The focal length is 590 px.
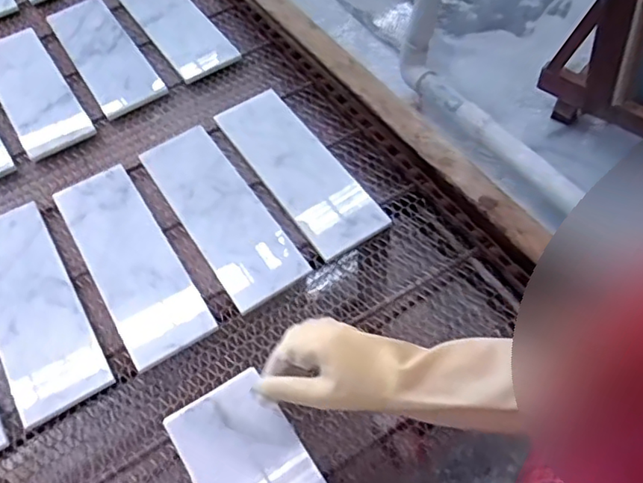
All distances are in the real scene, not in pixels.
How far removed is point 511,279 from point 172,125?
572mm

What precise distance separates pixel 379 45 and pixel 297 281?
7.567 ft

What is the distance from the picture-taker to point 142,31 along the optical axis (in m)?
1.096

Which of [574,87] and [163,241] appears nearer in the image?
[163,241]

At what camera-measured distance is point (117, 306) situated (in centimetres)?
73.6

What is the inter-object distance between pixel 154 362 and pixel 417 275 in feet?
1.116

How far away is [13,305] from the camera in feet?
2.408

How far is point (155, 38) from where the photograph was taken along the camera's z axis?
1.073 metres

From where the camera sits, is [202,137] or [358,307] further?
[202,137]

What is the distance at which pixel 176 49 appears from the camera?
1.045 meters

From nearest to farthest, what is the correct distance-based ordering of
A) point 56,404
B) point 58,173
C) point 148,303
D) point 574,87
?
point 56,404 < point 148,303 < point 58,173 < point 574,87

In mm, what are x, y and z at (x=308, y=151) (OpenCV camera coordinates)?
(-20, -134, 872)

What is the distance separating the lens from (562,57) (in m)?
2.187

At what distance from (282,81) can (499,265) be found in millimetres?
488

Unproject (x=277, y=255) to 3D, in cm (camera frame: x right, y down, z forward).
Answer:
(-5.7, 1.8, 75.8)

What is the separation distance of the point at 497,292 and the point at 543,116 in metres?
1.790

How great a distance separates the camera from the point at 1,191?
0.868 m

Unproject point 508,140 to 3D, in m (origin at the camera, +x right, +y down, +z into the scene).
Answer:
(0.644, -0.349, 2.027)

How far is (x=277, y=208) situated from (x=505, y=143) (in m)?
1.431

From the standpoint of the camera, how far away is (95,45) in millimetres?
1043

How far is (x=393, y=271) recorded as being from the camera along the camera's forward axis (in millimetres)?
754

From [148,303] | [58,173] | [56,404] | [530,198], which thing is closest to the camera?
[56,404]

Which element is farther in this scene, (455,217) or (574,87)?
(574,87)
